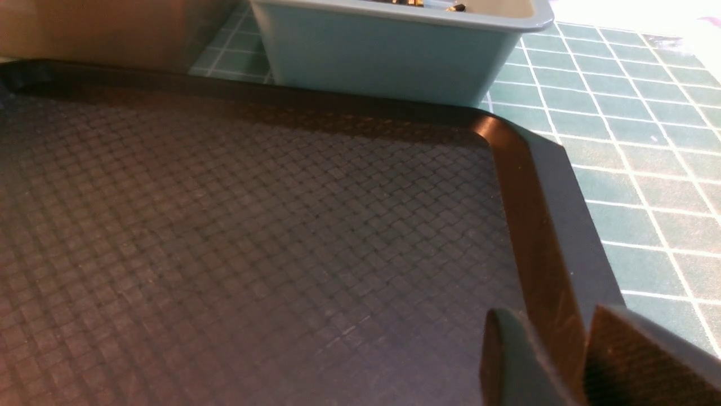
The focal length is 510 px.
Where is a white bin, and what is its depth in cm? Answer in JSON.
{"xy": [356, 47], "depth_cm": 36.9}
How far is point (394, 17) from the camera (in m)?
0.340
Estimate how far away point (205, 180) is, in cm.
33.1
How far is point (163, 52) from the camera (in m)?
0.394
